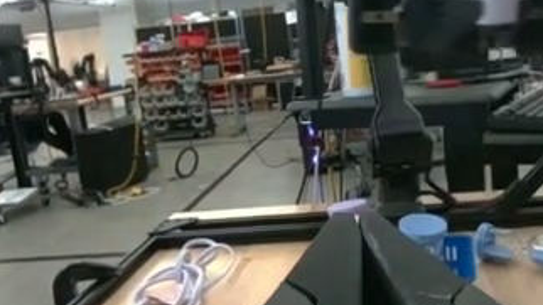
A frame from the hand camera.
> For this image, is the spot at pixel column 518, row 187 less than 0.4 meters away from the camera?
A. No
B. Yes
A
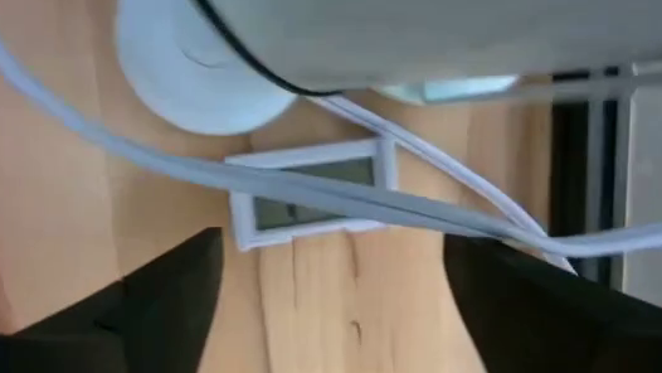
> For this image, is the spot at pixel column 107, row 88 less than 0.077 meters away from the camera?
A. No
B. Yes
A
